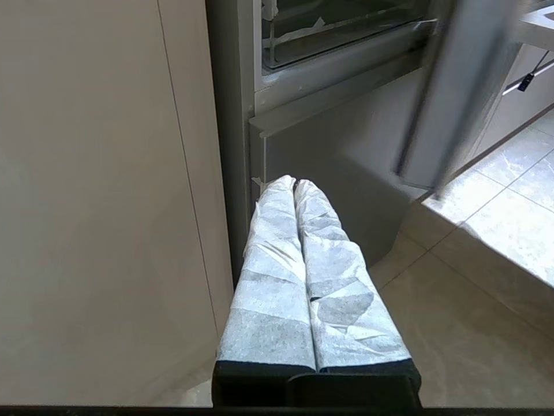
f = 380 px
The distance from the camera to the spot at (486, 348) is 118.0 cm.
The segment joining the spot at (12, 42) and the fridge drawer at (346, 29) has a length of 55.2 cm.
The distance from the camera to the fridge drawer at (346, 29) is 71.7 cm.
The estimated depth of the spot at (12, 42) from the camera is 37.4 cm.
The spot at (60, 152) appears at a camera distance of 47.2 cm.
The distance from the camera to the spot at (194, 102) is 56.9 cm.
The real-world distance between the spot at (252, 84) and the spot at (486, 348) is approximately 109.1 cm.
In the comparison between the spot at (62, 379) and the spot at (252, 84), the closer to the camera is the spot at (252, 84).
